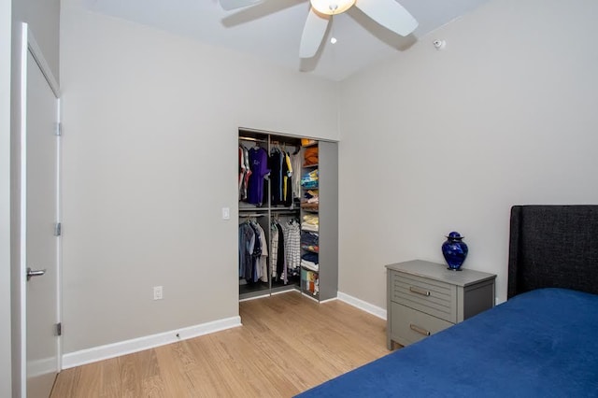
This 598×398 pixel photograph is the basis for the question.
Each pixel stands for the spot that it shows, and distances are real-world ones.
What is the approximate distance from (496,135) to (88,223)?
10.4ft

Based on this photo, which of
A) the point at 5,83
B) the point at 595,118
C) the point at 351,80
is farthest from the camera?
the point at 351,80

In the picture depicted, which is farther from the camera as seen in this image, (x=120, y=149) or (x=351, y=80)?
(x=351, y=80)

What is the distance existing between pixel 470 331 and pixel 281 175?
2771 mm

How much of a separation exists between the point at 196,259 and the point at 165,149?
1.03 m

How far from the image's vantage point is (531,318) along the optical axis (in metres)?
1.32

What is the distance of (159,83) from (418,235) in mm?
2692

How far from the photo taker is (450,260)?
230 centimetres

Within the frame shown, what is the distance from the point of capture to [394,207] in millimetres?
2939

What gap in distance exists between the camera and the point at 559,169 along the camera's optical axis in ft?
6.08

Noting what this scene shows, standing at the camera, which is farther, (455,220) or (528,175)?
(455,220)

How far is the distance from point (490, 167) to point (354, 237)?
1.61 metres

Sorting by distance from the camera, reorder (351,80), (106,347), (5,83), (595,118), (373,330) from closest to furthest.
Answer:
(5,83) → (595,118) → (106,347) → (373,330) → (351,80)

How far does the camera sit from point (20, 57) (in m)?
1.34

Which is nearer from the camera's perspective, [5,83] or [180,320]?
[5,83]

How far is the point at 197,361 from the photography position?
225cm

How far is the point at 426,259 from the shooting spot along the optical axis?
8.68 ft

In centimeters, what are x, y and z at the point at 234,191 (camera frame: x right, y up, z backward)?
(-64, 8, -289)

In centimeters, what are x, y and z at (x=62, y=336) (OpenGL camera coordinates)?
(-176, -102, -216)

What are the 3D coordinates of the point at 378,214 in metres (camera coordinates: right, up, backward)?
(0.85, -0.16, -3.11)

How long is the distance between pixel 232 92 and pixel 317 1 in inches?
58.6

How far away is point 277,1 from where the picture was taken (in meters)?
2.17

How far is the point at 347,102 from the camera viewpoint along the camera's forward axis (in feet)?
11.5
